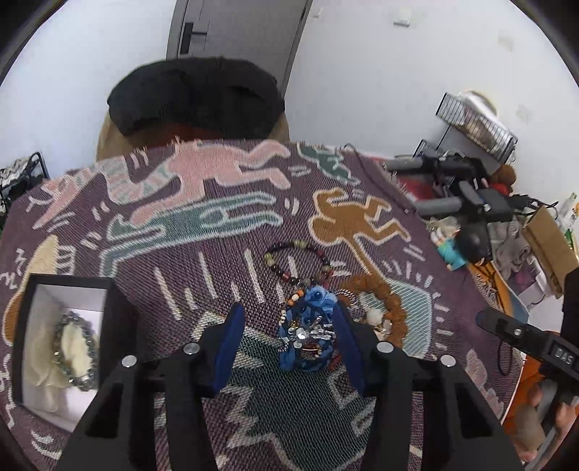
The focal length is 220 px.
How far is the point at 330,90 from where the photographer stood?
41.50 inches

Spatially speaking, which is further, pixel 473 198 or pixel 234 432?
pixel 473 198

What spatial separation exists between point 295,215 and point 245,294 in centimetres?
13.4

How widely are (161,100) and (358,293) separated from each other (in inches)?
21.48

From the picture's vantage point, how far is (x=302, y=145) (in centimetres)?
41.4

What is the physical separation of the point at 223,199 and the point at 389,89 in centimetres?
96.3

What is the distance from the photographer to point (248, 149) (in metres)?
0.360

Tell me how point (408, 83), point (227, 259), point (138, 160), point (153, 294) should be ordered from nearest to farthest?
point (153, 294), point (227, 259), point (138, 160), point (408, 83)

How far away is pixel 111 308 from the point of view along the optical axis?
0.361 ft

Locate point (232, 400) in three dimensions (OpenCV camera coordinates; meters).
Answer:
(-0.045, 0.118, 0.139)

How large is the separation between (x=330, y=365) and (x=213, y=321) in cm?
11.0

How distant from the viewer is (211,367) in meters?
0.069

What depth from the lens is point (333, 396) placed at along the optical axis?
158 millimetres

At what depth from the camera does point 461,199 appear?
32.7 centimetres

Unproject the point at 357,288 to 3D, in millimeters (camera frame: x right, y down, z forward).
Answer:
(70, 42, 221)

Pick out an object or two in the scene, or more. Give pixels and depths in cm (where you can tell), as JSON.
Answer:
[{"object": "grey bead bracelet", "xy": [74, 350]}, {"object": "dark bead bracelet", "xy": [299, 263]}, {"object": "purple rug", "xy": [224, 286], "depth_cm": 20.4}, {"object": "brown bumpy bracelet", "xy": [384, 301]}]

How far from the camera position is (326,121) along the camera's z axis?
3.818 ft

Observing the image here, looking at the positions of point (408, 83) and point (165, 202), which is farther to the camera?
point (408, 83)
